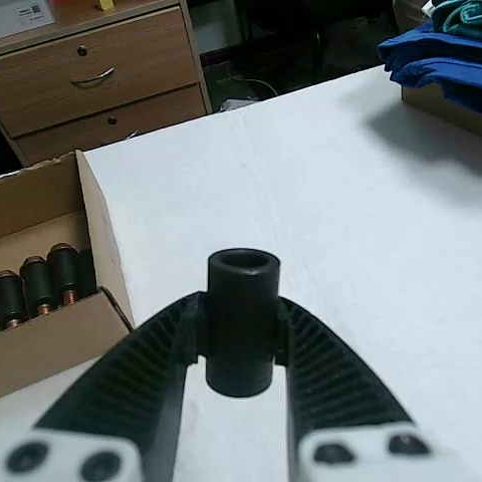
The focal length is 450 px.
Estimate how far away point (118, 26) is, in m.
0.926
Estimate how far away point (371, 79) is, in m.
0.418
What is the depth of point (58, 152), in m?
1.086
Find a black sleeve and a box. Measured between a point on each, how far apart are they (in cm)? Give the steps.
Black sleeve: pixel (243, 319), depth ≈ 12.9 cm
Box: pixel (96, 206), depth ≈ 29.8 cm
Offset across the image ≈ 10.5 cm
Depth offset = 29.8 − 12.9 = 16.9 cm
Straight-line distance = √(offset across the image² + depth offset²) = √(10.5² + 16.9²) = 19.9 cm
